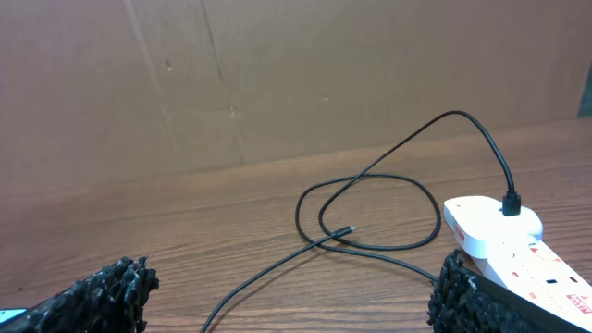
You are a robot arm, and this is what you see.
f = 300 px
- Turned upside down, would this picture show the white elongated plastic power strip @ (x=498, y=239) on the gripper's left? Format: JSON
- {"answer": "yes"}
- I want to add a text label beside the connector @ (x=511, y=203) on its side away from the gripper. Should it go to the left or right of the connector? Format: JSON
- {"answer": "right"}
